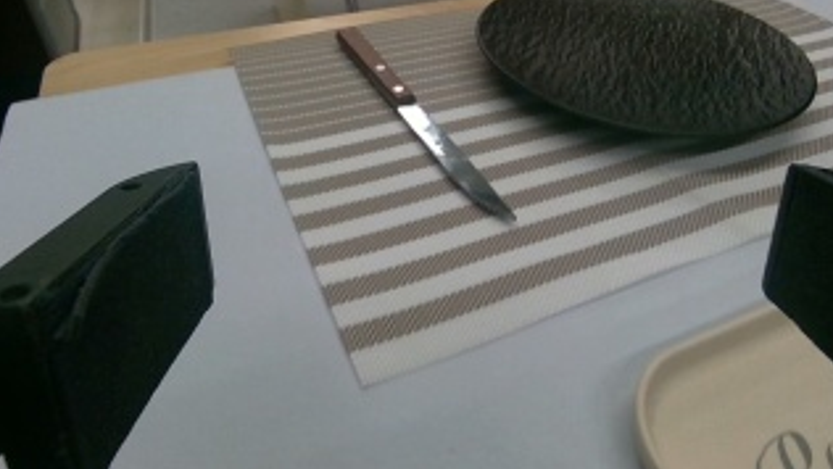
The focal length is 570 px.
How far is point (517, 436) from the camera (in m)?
0.19
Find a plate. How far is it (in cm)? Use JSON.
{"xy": [644, 54], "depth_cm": 38.4}
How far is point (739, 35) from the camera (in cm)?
39.2
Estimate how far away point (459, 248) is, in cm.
25.4
